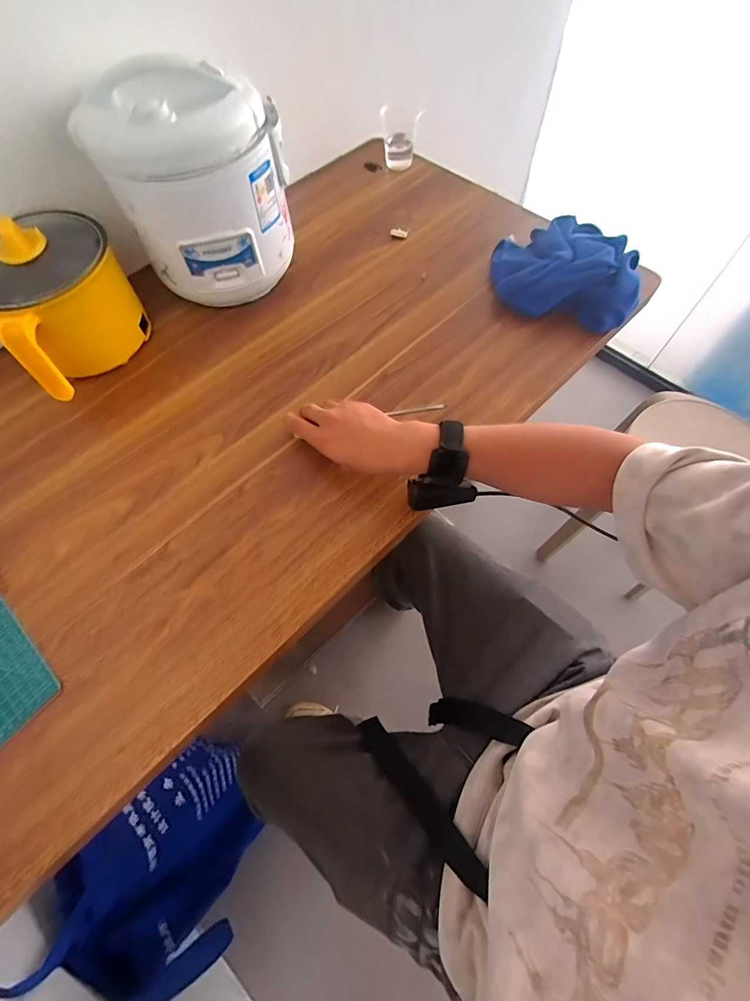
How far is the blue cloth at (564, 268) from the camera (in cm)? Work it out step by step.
Opposite edges: (489, 276), (639, 276)
Physical size ≈ 20.9 cm
Size in pixels = 639 − 489 = 150 px
Focal length ≈ 420 px
Depth = focal length × physical size ÷ size in pixels = 420 × 20.9 ÷ 150 = 58.5 cm
